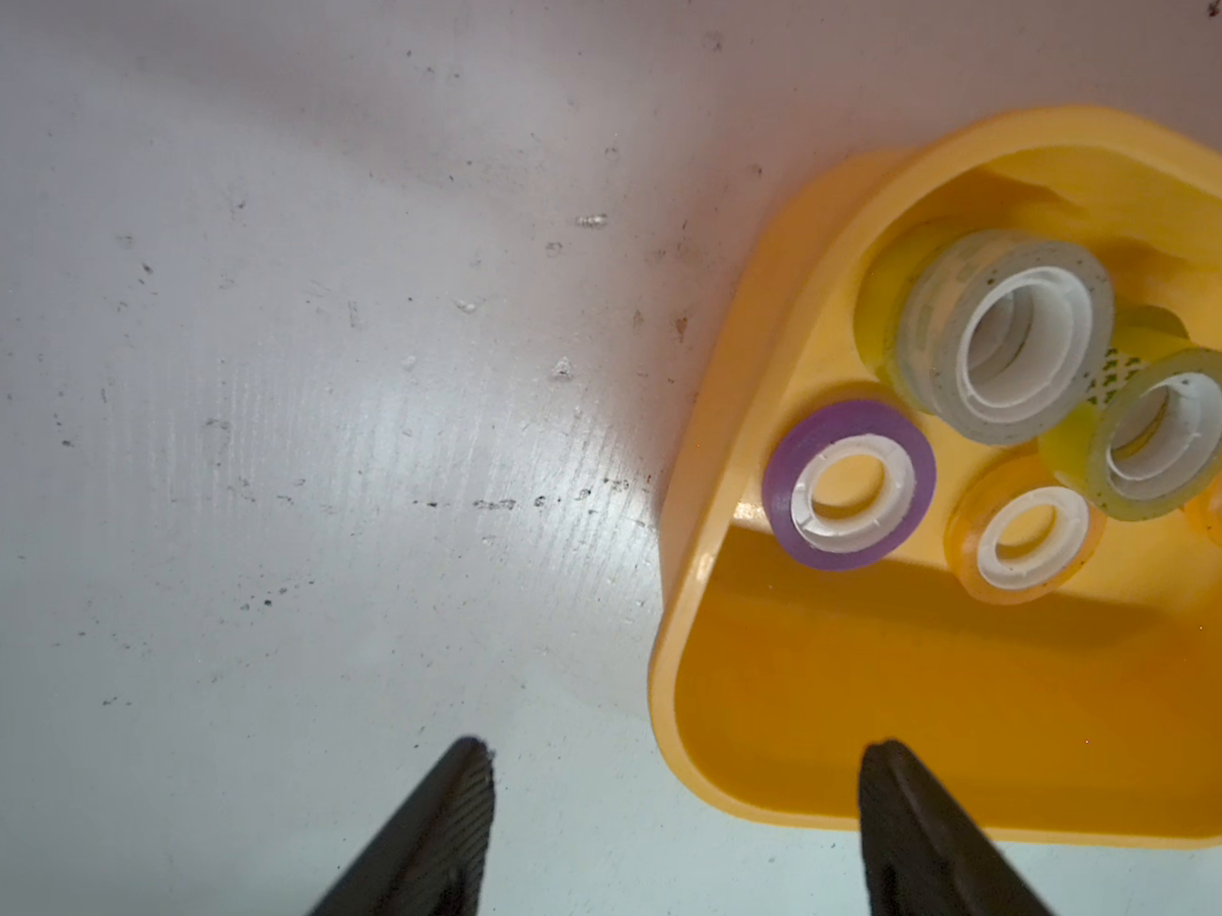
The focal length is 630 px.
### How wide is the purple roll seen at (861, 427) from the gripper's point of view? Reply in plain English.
Looks like 53 millimetres.

